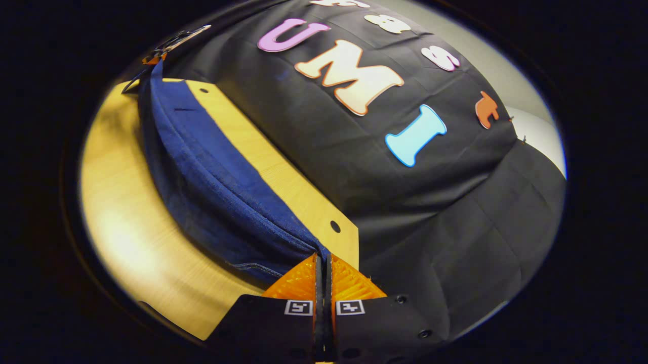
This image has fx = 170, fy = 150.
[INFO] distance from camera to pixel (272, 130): 56.3 cm
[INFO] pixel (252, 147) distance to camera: 47.1 cm
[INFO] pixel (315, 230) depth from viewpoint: 43.1 cm
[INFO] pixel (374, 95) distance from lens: 43.9 cm
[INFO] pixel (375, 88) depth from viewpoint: 42.7 cm
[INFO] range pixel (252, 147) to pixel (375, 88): 46.4 cm
